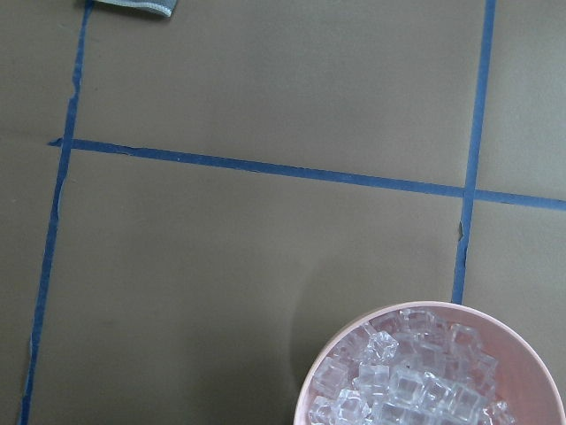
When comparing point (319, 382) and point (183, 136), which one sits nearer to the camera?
point (319, 382)

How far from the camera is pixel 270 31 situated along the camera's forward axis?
0.415 meters

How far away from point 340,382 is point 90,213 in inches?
11.31

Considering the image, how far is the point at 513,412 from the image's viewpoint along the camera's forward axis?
0.348 m

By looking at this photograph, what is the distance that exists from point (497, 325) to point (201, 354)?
0.870 ft

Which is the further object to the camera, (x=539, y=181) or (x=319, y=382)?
(x=539, y=181)

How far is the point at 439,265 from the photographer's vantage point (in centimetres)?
40.2

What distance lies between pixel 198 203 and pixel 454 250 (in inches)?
10.11

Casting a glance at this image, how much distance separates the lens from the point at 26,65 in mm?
417

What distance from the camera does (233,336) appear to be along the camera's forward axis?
15.82 inches

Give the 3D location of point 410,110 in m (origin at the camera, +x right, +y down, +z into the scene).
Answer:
(0.127, -0.101, 0.409)

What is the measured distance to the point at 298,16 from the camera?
41.5cm

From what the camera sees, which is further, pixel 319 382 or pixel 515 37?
pixel 515 37

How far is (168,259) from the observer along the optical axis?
1.334ft

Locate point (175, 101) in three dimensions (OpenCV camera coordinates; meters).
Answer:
(-0.110, -0.111, 0.413)

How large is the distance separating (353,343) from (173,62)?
322 mm

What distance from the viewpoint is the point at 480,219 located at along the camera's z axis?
1.322 feet

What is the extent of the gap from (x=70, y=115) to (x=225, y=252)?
0.690 feet

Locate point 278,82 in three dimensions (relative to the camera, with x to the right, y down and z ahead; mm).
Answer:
(-6, -129, 413)

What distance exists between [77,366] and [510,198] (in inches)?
18.05

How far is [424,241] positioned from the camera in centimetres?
40.3
